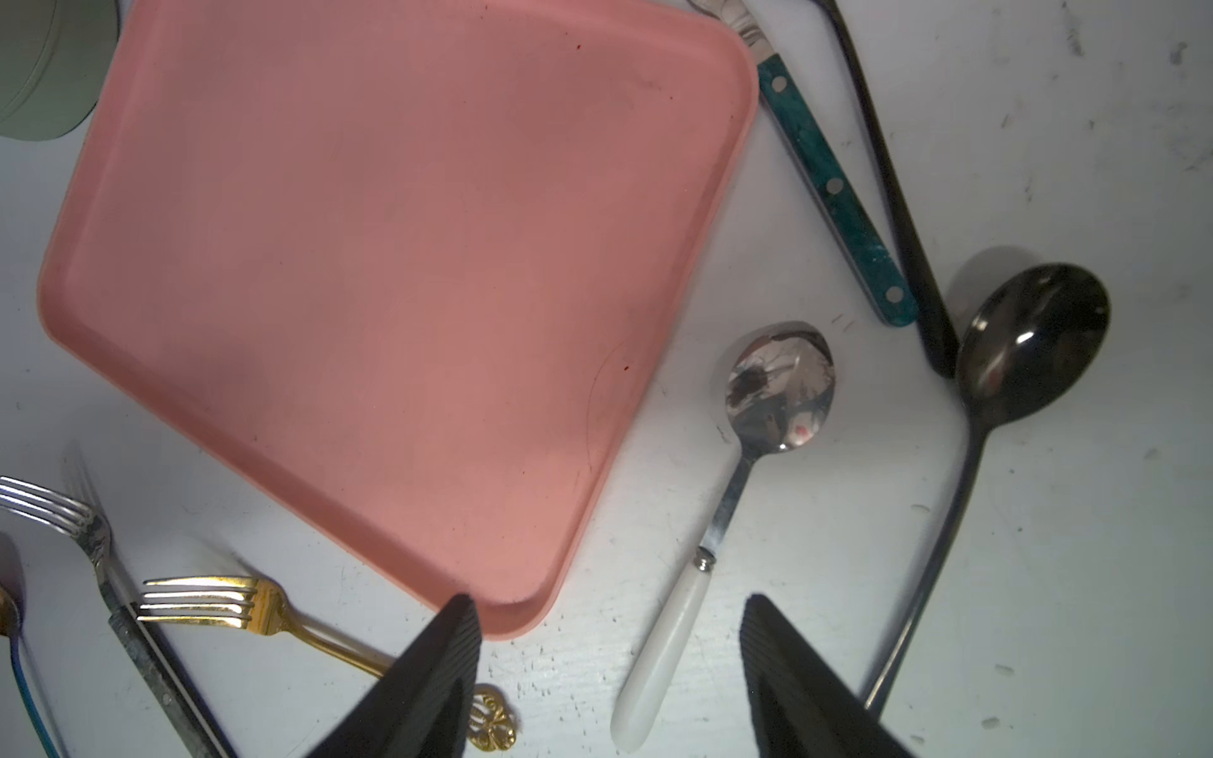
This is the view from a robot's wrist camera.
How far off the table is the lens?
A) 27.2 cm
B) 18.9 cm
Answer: B) 18.9 cm
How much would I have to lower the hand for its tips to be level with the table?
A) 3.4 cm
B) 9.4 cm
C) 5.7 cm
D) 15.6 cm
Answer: B) 9.4 cm
